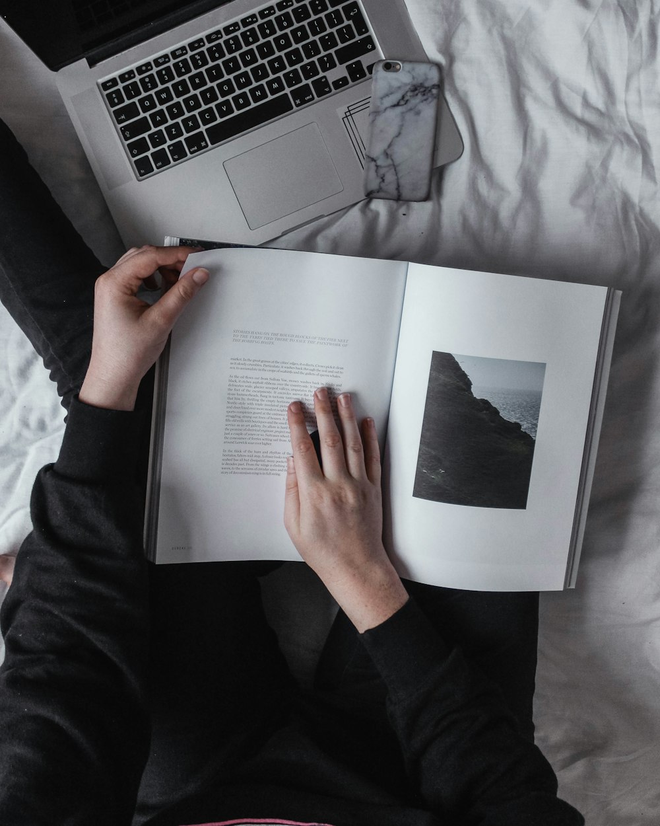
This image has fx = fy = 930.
**Question:** Sanity check: how long is the book page at (489, 428) really?
**Answer:** 28.4 cm.

**Question:** Sanity check: how long is the open book at (422, 390) really?
**Answer:** 40.1 cm.

**Question:** Sanity check: how long is the smartphone at (402, 131) really?
**Answer:** 13.9 cm.

